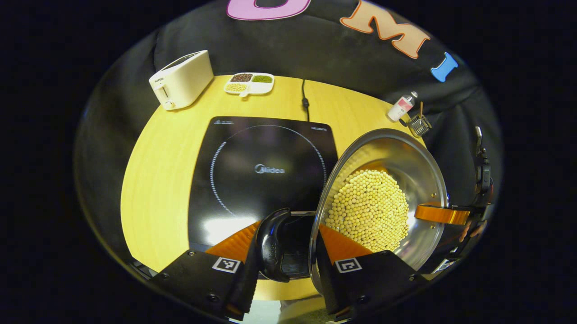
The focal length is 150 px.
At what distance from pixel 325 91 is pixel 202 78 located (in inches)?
17.30

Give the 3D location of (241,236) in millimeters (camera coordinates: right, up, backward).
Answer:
(-41, -69, -107)

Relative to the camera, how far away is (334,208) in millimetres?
176

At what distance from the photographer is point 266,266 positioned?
0.090m

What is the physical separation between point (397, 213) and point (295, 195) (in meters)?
0.184

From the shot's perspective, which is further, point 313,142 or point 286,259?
point 313,142

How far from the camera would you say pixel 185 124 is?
0.303 meters

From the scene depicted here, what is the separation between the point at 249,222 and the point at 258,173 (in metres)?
0.097

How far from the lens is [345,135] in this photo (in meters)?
0.383

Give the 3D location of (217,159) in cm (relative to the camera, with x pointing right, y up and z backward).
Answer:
(-13.2, 1.6, -24.1)

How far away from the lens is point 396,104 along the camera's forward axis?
404 millimetres

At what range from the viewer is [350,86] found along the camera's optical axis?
18.90 inches

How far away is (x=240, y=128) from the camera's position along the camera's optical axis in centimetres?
27.4

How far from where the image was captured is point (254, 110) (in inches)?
14.22

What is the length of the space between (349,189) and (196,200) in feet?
0.807

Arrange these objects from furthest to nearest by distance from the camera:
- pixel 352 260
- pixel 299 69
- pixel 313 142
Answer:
pixel 299 69, pixel 313 142, pixel 352 260

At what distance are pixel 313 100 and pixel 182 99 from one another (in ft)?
1.341

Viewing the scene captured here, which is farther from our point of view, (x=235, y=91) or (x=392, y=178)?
(x=235, y=91)

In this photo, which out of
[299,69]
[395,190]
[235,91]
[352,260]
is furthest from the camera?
[299,69]

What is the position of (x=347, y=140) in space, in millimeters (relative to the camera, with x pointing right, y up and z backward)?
(164, 83, -376)

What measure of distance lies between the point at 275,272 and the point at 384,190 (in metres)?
0.202

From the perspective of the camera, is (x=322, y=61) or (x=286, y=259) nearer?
(x=286, y=259)

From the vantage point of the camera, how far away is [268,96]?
1.295 ft
